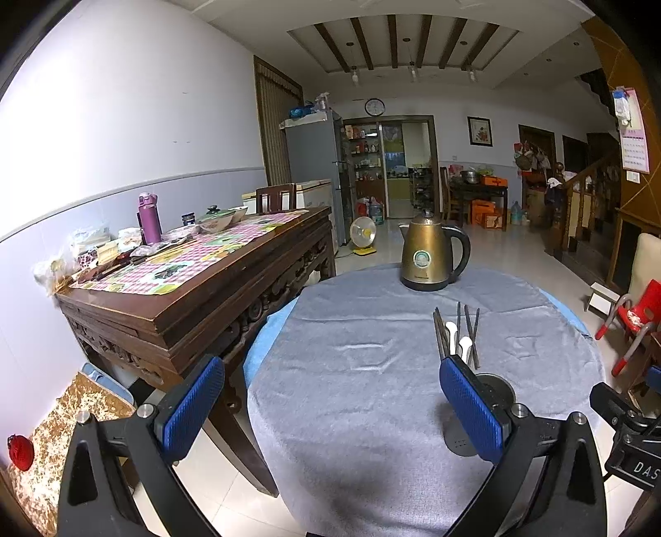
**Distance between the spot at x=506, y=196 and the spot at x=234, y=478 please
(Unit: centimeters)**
465.2

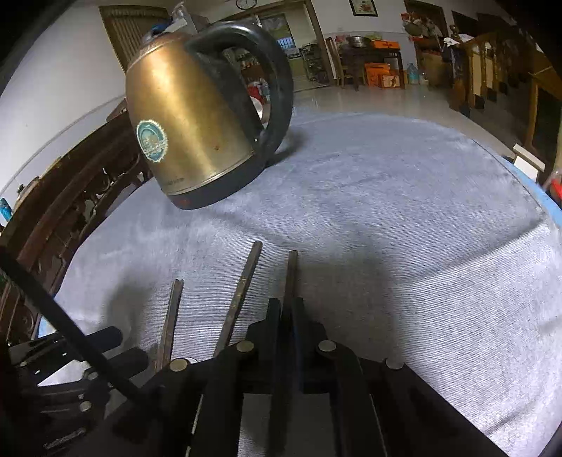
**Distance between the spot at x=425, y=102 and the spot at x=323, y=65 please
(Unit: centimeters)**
231.1

